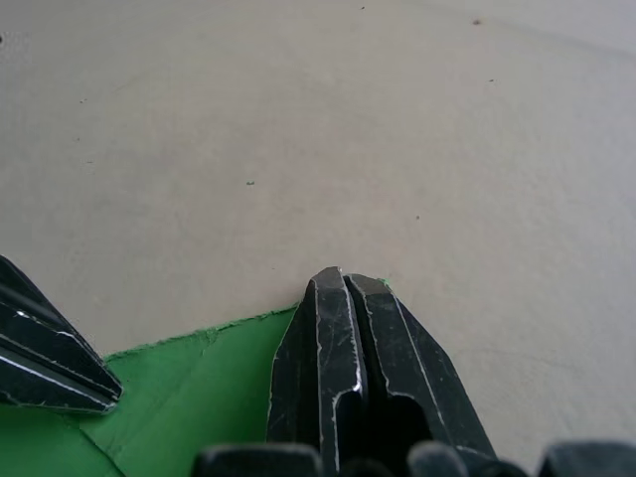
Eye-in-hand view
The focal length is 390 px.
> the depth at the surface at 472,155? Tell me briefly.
Approximately 13 cm.
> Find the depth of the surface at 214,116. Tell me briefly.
15 cm or so.
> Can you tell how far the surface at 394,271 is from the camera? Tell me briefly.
I'd estimate 11 cm.
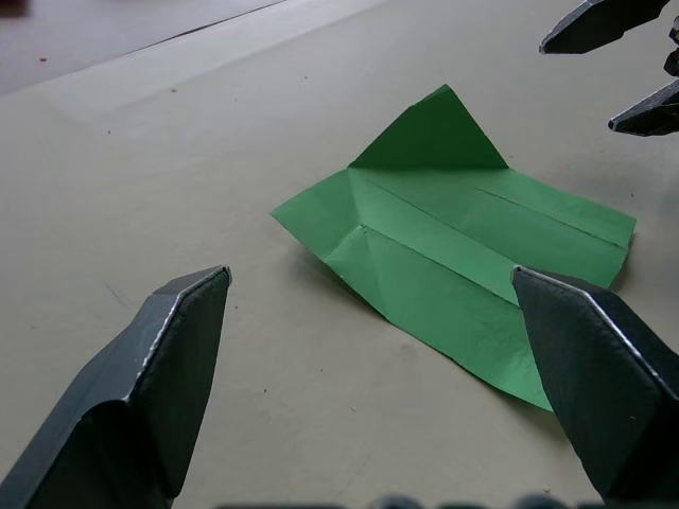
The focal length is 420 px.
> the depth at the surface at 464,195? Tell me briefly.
Approximately 23 cm.
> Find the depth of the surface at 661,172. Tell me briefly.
26 cm or so.
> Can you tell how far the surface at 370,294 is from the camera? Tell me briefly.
I'd estimate 19 cm.
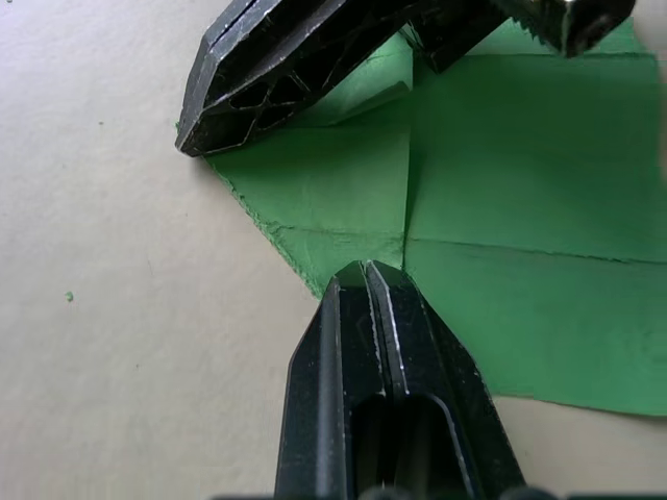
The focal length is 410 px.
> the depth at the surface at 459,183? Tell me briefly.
Approximately 11 cm.
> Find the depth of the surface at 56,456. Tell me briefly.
9 cm or so.
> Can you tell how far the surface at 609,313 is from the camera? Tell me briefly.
I'd estimate 10 cm.
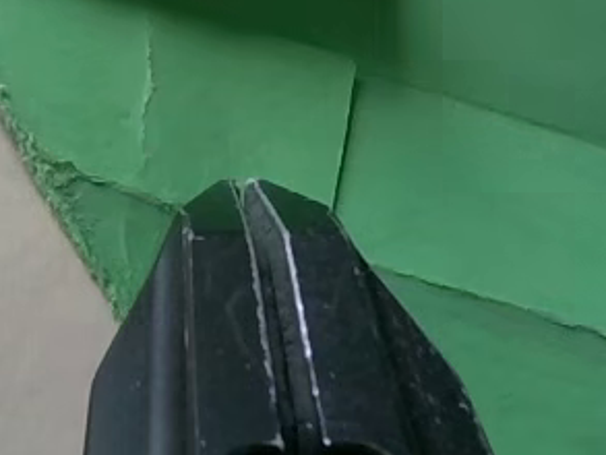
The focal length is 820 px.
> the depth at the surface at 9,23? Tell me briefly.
Approximately 10 cm.
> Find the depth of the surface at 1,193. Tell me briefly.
10 cm or so.
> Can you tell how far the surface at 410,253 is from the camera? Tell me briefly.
I'd estimate 11 cm.
